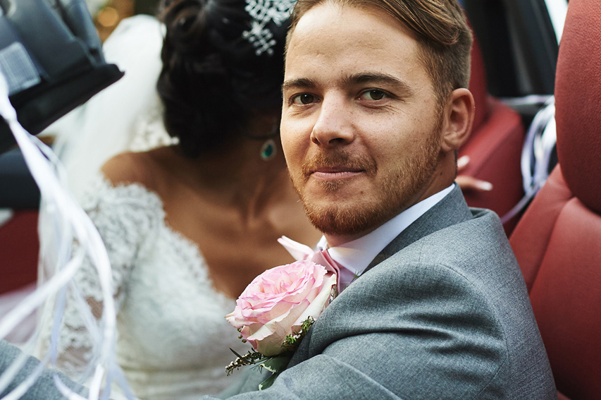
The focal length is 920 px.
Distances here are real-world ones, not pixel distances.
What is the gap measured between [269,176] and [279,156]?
5 centimetres

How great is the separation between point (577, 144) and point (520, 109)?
2.95 ft

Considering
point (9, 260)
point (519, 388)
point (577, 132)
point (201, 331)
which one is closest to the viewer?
point (519, 388)

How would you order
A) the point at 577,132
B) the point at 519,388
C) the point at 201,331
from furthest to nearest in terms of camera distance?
the point at 201,331 → the point at 577,132 → the point at 519,388

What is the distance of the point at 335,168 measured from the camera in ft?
4.13

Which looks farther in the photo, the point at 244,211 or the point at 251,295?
the point at 244,211

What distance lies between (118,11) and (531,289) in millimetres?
8598

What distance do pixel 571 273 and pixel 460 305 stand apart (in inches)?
20.3

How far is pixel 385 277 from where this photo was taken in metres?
1.17

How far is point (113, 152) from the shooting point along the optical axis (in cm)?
226

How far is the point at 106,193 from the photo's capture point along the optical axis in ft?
6.69

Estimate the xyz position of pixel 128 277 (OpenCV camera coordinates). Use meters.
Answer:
(-0.39, 0.18, 2.09)

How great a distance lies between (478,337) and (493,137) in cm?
116

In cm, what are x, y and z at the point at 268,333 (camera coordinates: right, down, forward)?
(-4, 18, 123)

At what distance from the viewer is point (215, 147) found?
82.7 inches

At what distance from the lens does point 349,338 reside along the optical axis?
1.16 meters

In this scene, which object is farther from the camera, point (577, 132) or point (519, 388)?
point (577, 132)

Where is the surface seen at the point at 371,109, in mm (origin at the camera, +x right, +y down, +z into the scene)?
(98, -125, 1261)

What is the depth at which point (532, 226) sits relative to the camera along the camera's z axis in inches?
68.0

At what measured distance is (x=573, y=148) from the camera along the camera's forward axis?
60.6 inches

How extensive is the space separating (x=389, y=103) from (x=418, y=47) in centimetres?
10

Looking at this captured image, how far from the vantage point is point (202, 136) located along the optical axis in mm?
2046

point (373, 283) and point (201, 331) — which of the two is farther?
point (201, 331)
